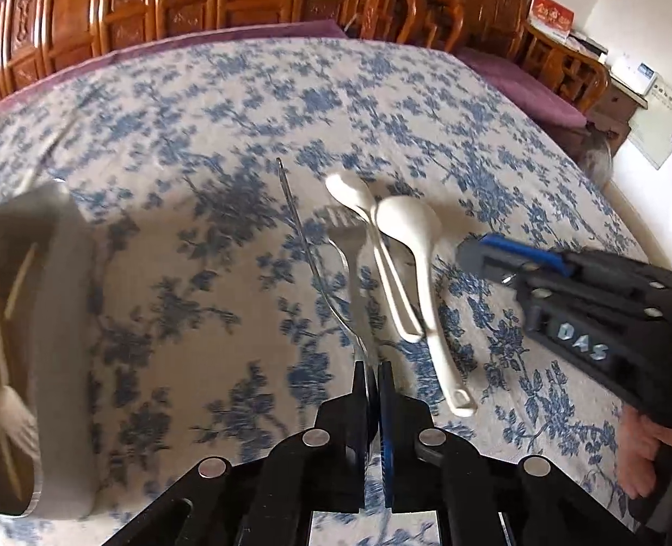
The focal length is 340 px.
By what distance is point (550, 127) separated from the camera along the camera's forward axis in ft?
2.77

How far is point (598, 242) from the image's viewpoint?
28.5cm

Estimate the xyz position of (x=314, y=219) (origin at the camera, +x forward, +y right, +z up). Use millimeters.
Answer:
(244, -16, 39)

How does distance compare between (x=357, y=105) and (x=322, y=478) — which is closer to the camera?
(x=322, y=478)

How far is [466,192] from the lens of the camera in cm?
29.1

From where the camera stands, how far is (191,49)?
18.03 inches

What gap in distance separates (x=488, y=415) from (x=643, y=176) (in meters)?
1.79

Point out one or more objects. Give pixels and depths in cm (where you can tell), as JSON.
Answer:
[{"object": "metal fork", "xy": [347, 234], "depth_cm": 23.4}, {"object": "metal spoon", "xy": [314, 267], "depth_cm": 22.0}, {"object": "pale fork", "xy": [15, 416]}]

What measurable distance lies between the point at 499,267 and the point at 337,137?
220 millimetres

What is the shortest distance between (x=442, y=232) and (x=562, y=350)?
16.4cm

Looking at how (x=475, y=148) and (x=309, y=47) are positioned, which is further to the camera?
(x=309, y=47)

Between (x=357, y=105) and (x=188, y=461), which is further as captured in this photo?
(x=357, y=105)

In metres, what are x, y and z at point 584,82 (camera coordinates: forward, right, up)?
(0.874, 0.928, 0.767)

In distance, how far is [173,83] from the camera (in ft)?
1.21

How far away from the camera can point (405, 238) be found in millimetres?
224

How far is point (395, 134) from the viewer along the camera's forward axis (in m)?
0.33

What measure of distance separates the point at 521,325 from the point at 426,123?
10.35 inches

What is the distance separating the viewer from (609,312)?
0.10 m
